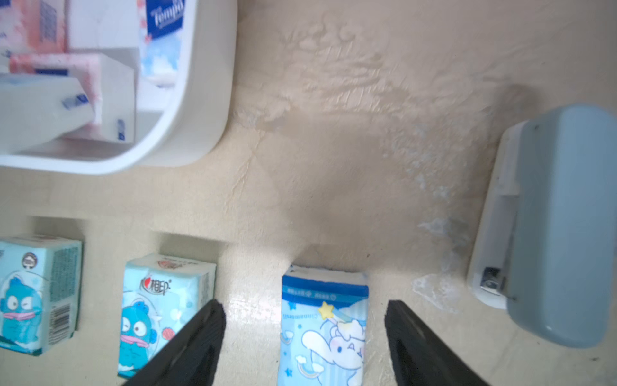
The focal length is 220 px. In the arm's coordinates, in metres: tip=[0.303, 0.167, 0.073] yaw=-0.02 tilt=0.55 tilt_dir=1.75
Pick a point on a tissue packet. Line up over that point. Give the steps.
Tissue packet: pixel (324, 307)
Spot straight below the gripper: (313, 286)
Offset right in the image ≈ 0.006 m
Offset up in the image ≈ -0.011 m
Image right, in the arm's axes = (cos(yaw), sin(yaw)) = (cos(-0.02), sin(-0.02)) = (1.000, -0.020)
Image up, in the arm's axes = (-sin(yaw), cos(yaw)) = (0.020, 1.000)
Move = offset right × image right + offset up × image up = 0.006 × (1.000, -0.020) + (-0.011) × (0.020, 1.000) = (0.006, -0.011) m
New position = tip + move = (0.303, 0.167) + (0.006, -0.011) = (0.309, 0.156) m
Length of the move = √(0.006² + (-0.011)²) = 0.013 m
Lined up before the move (within 0.02 m)? 0.013 < 0.02, so yes
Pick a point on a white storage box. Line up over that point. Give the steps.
White storage box: pixel (181, 117)
Spot straight below the gripper: (313, 286)
Offset right in the image ≈ -0.062 m
Offset up in the image ≈ 0.084 m
Image right, in the arm's axes = (cos(yaw), sin(yaw)) = (cos(-0.02), sin(-0.02)) = (1.000, -0.020)
Image up, in the arm's axes = (-sin(yaw), cos(yaw)) = (0.020, 1.000)
Move = offset right × image right + offset up × image up = -0.062 × (1.000, -0.020) + 0.084 × (0.020, 1.000) = (-0.060, 0.085) m
New position = tip + move = (0.303, 0.167) + (-0.060, 0.085) = (0.243, 0.252) m
Length of the move = √((-0.060)² + 0.085²) = 0.104 m
Lined up before the move (within 0.02 m)? 0.104 ≥ 0.02, so no
